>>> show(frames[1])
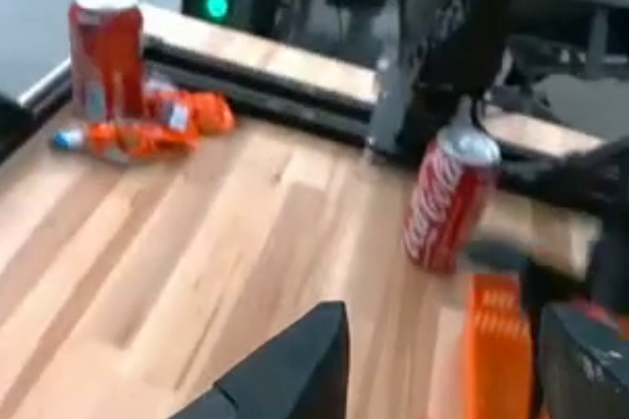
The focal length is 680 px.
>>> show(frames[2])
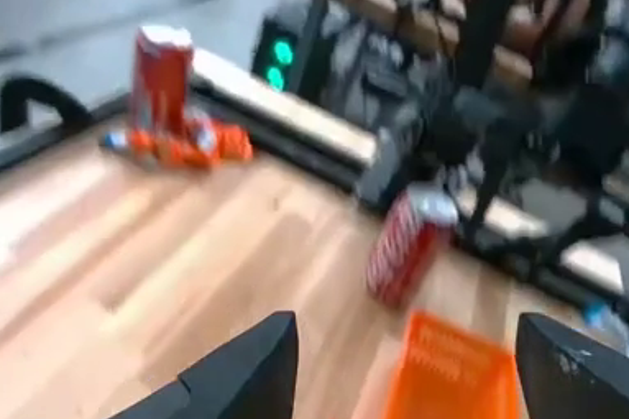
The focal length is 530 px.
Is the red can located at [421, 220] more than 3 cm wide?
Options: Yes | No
Yes
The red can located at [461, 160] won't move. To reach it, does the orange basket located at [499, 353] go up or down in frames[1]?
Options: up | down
up
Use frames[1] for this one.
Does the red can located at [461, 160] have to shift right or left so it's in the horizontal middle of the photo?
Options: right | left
left
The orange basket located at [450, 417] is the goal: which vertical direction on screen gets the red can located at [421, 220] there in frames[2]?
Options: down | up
down
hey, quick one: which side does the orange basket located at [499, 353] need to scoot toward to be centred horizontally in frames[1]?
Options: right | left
left
